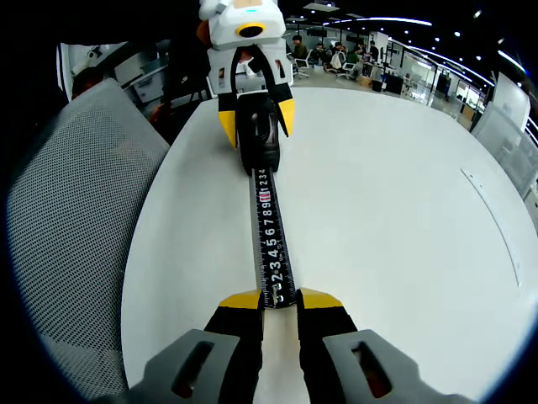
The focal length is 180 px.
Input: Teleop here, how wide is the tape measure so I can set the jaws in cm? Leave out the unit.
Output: 2.2
